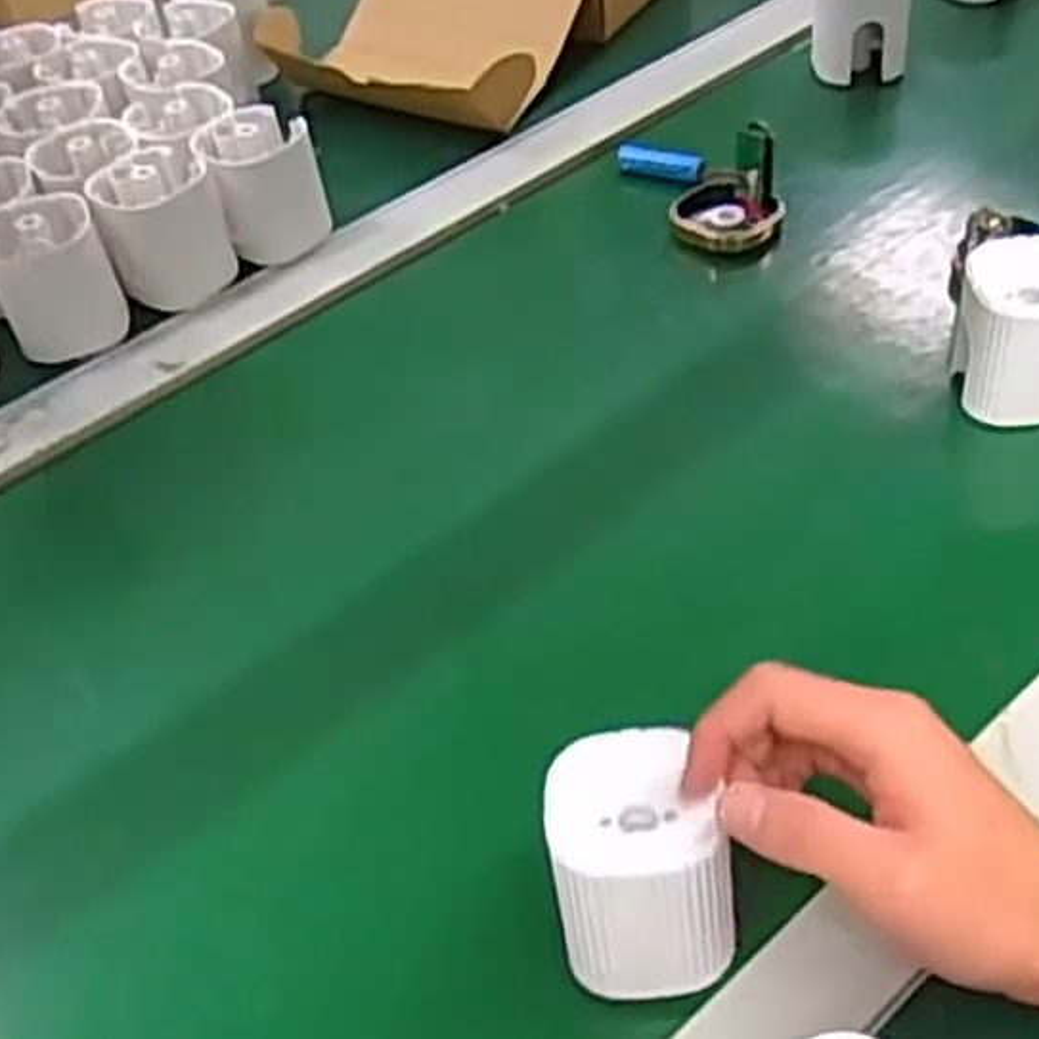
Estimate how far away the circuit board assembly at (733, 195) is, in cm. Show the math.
Edge pixels: (772, 133), (675, 237)
True size ≈ 7.6 cm
Size in the image = √((772 - 675)² + (237 - 133)²) = 142 px
Focal length ≈ 1330 px
Depth = focal length · true size / size in the image = 1330 · 7.6 / 142 = 71.2 cm
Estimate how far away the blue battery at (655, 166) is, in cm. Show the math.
Edge pixels: (616, 155), (703, 171)
True size ≈ 5.1 cm
Size in the image = √((703 - 616)² + (171 - 155)²) = 88 px
Depth = focal length · true size / size in the image = 1330 · 5.1 / 88 = 77.1 cm
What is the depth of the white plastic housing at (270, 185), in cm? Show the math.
Edge pixels: (237, 109), (302, 256)
True size ≈ 8.7 cm
Size in the image = √((302 - 237)² + (256 - 109)²) = 161 px
Depth = focal length · true size / size in the image = 1330 · 8.7 / 161 = 71.9 cm
